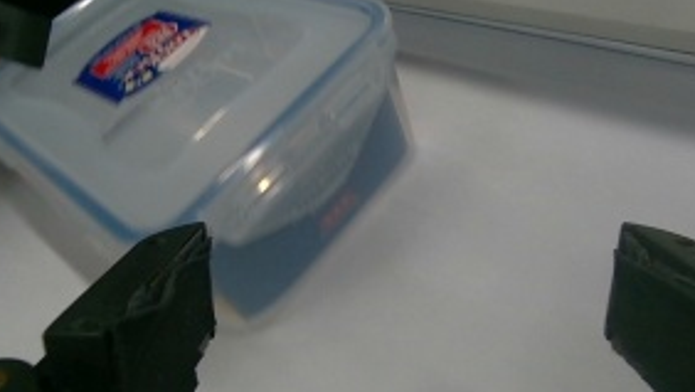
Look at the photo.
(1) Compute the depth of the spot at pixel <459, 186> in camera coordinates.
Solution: 21.1 cm
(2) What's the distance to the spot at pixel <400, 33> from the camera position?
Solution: 28.5 cm
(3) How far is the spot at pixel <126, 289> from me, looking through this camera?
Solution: 7.3 cm
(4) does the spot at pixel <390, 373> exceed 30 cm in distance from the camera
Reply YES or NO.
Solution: NO
